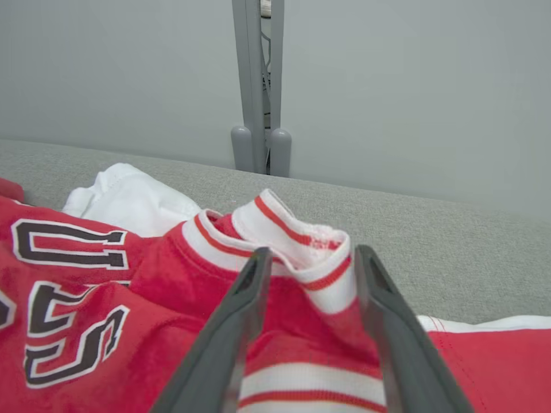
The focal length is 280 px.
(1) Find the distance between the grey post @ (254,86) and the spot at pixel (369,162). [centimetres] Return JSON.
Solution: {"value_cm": 25.5}
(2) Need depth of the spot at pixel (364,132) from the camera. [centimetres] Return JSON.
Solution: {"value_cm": 49.0}
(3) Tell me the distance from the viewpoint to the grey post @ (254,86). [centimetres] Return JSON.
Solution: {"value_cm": 47.6}
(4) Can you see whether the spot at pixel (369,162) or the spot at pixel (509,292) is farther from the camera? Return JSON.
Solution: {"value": "spot at pixel (369,162)"}
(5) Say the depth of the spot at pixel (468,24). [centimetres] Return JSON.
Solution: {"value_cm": 32.7}
